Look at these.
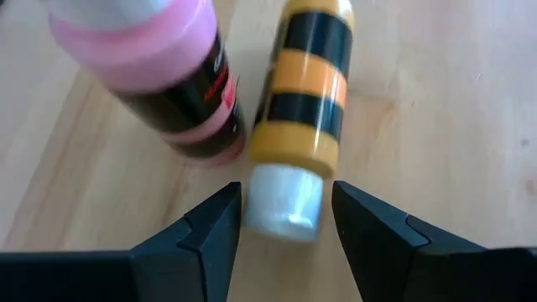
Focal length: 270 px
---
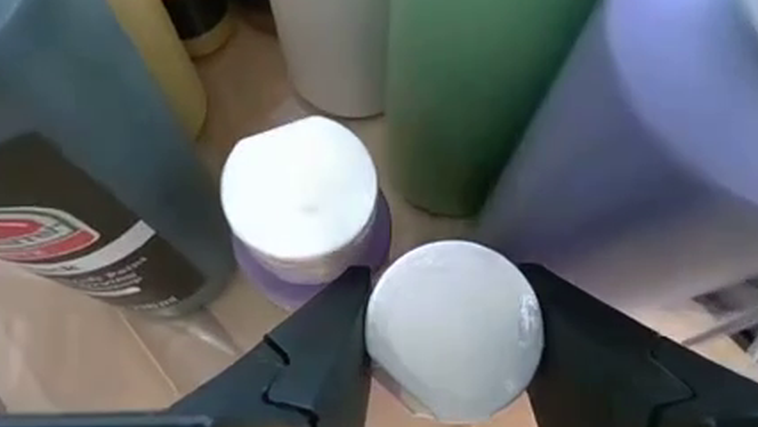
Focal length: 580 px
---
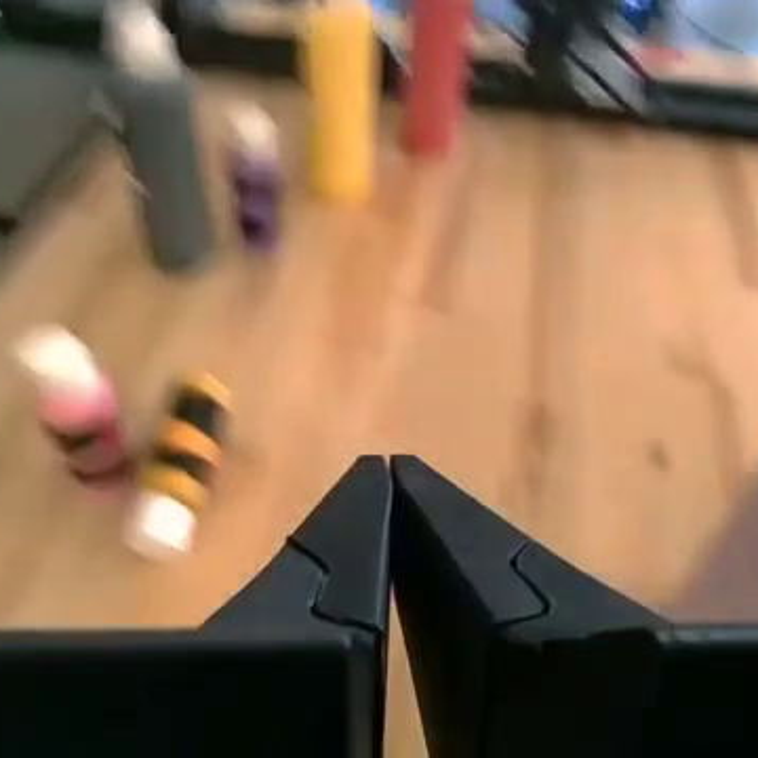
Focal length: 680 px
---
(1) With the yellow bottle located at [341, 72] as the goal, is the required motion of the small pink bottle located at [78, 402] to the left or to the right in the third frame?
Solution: right
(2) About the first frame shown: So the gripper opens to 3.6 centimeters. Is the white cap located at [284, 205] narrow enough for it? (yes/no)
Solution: Yes.
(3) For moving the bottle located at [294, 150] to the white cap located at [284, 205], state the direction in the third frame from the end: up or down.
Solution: down
